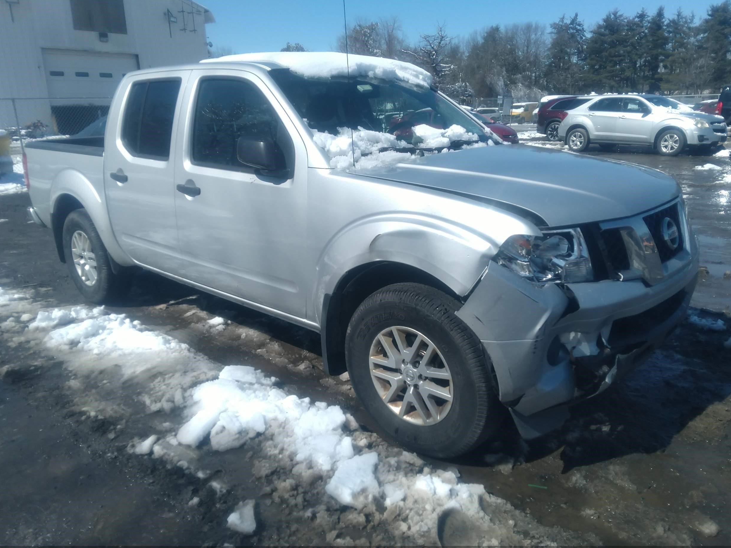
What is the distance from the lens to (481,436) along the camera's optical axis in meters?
2.79

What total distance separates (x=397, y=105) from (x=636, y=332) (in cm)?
215

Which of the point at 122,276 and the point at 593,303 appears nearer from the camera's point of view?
the point at 593,303

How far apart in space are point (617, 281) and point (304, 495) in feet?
5.67

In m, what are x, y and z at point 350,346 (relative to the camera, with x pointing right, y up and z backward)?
(-0.08, -0.38, -3.23)

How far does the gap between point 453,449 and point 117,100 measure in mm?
3736

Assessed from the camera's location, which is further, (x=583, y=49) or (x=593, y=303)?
(x=583, y=49)

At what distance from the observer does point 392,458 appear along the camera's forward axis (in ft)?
10.0

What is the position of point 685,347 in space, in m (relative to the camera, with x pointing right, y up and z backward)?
(2.25, -0.52, -4.24)

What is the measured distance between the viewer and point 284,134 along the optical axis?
11.3 feet

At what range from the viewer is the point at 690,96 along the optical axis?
38.3 meters

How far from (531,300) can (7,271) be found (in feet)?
20.7

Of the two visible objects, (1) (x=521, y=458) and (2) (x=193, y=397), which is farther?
(2) (x=193, y=397)

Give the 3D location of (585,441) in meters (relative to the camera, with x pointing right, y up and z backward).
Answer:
(1.17, -0.89, -3.21)

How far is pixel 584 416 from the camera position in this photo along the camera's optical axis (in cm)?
344

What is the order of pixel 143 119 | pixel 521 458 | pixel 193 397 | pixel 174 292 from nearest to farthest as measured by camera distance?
pixel 521 458 → pixel 193 397 → pixel 143 119 → pixel 174 292

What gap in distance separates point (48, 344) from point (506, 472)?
353cm

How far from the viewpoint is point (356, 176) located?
3158 millimetres

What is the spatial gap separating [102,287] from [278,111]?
2756 mm

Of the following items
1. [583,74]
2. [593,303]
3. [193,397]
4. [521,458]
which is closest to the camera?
[593,303]

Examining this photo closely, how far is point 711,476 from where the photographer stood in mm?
2899

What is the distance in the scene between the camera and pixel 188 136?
4.04 m

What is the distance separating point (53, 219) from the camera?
18.3 feet
